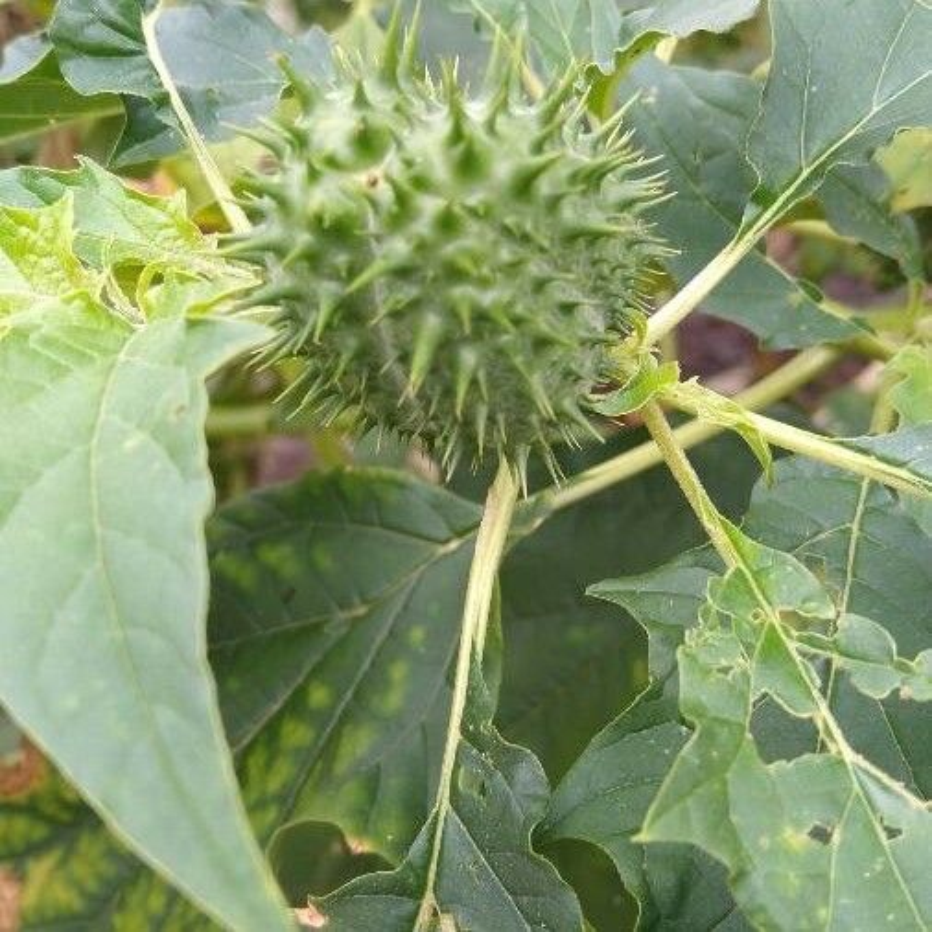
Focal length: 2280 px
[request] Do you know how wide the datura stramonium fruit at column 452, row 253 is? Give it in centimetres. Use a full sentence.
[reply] The width across the datura stramonium fruit at column 452, row 253 works out to 4.2 centimetres.
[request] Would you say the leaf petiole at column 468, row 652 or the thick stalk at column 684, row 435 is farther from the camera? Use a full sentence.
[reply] For the leaf petiole at column 468, row 652 versus the thick stalk at column 684, row 435, the deeper object is the thick stalk.
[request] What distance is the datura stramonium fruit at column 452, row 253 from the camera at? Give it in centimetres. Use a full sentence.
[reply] The datura stramonium fruit at column 452, row 253 appears at a camera distance of 22.0 centimetres.
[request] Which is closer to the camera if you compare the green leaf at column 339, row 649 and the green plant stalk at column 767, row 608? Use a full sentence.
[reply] Between the green leaf at column 339, row 649 and the green plant stalk at column 767, row 608, the lens is nearest to the green plant stalk.
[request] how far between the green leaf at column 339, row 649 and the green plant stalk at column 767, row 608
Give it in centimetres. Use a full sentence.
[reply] The actual distance between the green leaf at column 339, row 649 and the green plant stalk at column 767, row 608 is close to 8.0 centimetres.
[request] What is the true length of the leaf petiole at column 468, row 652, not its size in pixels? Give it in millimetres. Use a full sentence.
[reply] Judging from the image, the leaf petiole at column 468, row 652 is about 52 millimetres long.
